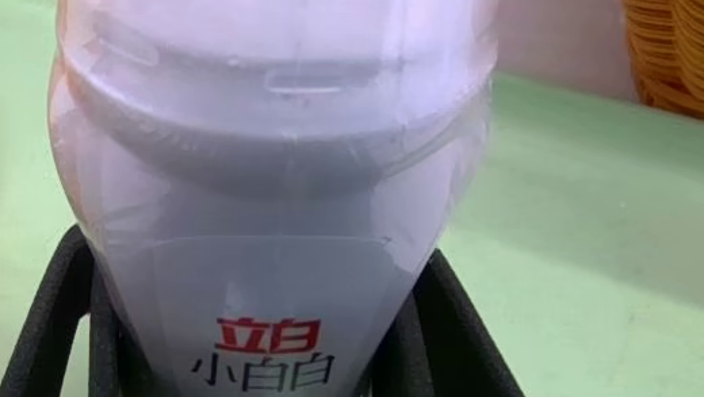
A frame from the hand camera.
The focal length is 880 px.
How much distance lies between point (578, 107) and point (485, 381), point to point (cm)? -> 15.9 centimetres
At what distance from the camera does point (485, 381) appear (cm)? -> 9.1 centimetres
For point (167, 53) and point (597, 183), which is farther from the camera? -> point (597, 183)
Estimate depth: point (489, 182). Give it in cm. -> 23.2 centimetres
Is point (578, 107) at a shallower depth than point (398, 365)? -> no
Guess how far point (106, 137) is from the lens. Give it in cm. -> 8.0 centimetres
